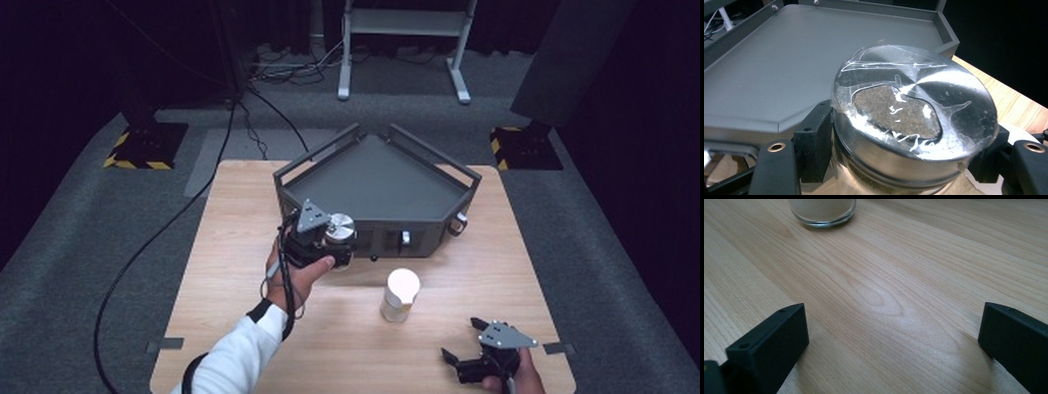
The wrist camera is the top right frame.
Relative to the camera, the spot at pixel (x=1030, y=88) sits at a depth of 79.3cm.
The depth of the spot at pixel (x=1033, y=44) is 71.8cm.
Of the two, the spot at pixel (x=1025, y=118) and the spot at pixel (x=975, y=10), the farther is the spot at pixel (x=975, y=10).
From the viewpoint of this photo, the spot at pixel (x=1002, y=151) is 7.1cm away.
